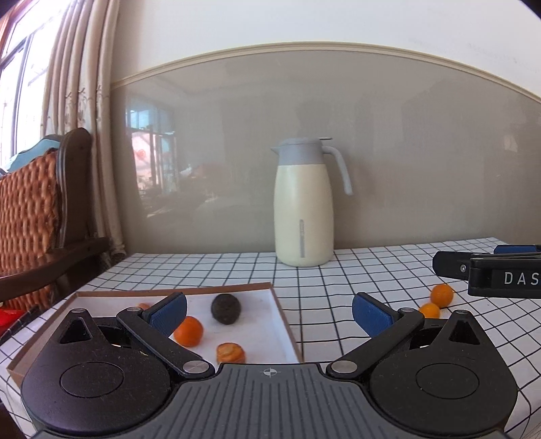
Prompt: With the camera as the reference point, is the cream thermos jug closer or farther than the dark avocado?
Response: farther

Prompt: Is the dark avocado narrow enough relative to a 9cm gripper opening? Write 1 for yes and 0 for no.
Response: 1

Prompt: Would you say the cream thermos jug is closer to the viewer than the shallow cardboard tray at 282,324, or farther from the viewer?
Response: farther

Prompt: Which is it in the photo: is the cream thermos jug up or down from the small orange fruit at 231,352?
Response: up

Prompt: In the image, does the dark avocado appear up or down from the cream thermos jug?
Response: down

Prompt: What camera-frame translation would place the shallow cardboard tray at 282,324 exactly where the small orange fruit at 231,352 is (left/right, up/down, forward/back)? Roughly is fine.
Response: 6cm to the left, 3cm down, 2cm back

